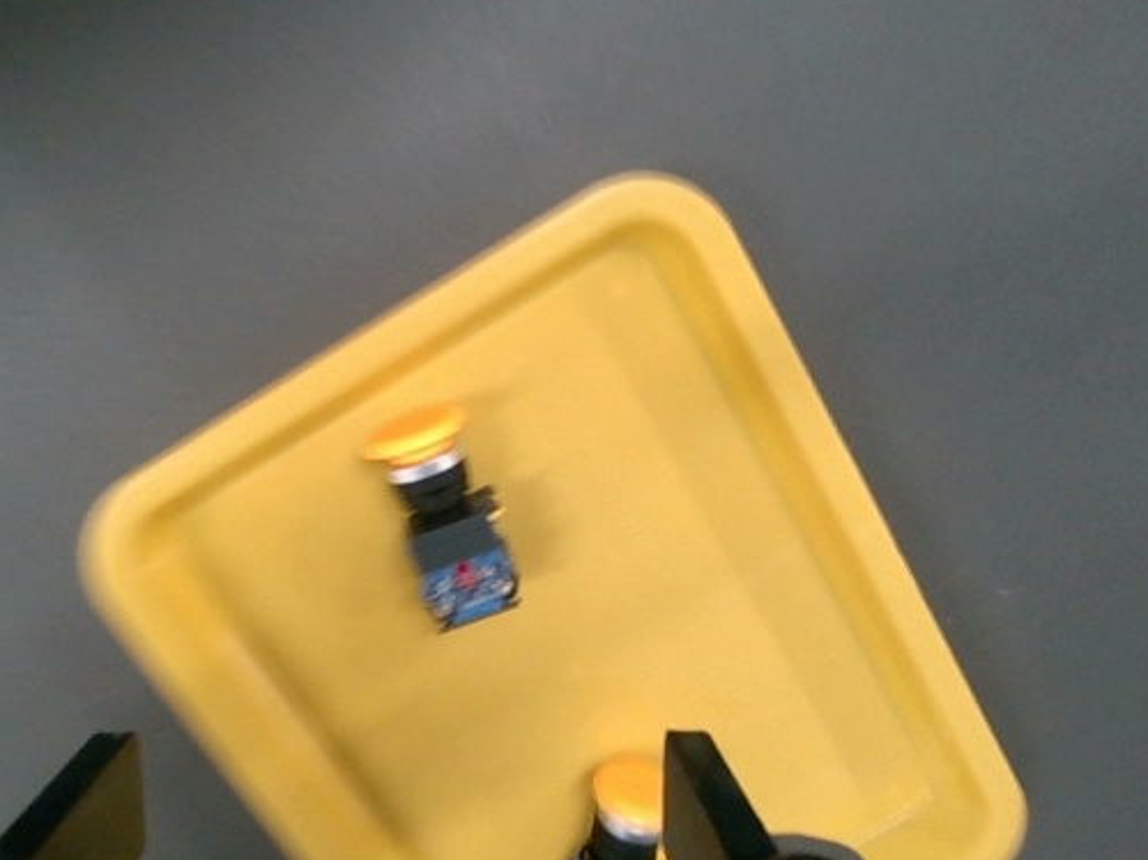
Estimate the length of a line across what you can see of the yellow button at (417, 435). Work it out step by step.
Actual size ≈ 3.8 cm
Edges: (367, 455), (466, 417)
Apparent size = √((466 − 367)² + (455 − 417)²) = 106 px
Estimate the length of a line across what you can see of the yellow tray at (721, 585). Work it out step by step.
Actual size ≈ 26.6 cm
Edges: (268, 826), (868, 490)
Apparent size = √((868 − 268)² + (826 − 490)²) = 688 px
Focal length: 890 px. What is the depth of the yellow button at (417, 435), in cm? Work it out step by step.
Distance = focal length × actual size / apparent size = 890 × 3.8 / 106 = 31.9 cm
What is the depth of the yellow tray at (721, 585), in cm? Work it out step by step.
Distance = focal length × actual size / apparent size = 890 × 26.6 / 688 = 34.4 cm
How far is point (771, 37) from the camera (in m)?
0.323
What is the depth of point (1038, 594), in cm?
37.5
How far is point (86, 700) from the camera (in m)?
0.371
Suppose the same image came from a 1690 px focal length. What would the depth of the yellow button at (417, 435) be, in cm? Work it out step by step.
Distance = focal length × actual size / apparent size = 1690 × 3.8 / 106 = 60.6 cm
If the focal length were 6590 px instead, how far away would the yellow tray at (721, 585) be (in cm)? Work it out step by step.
Distance = focal length × actual size / apparent size = 6590 × 26.6 / 688 = 254.8 cm
